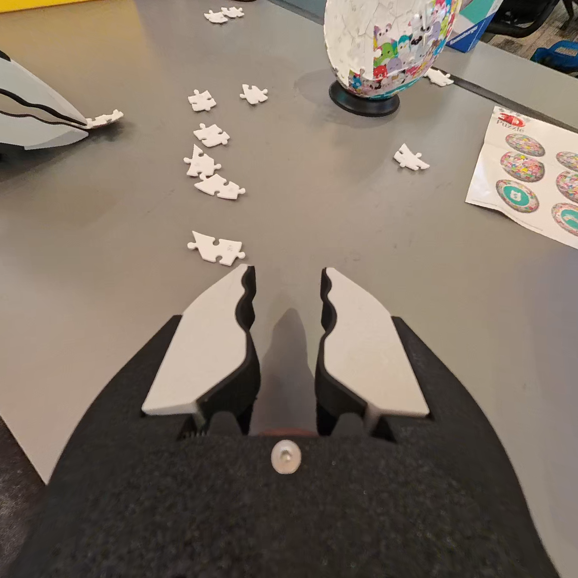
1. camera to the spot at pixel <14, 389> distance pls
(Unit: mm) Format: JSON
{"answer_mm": 142}
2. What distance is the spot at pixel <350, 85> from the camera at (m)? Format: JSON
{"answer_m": 0.271}
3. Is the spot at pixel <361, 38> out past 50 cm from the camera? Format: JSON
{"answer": false}
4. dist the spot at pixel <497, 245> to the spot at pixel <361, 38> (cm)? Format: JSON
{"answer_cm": 23.3}
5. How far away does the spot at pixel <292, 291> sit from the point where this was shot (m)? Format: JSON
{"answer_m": 0.184}
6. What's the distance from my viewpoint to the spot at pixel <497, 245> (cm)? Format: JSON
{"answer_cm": 21.9}
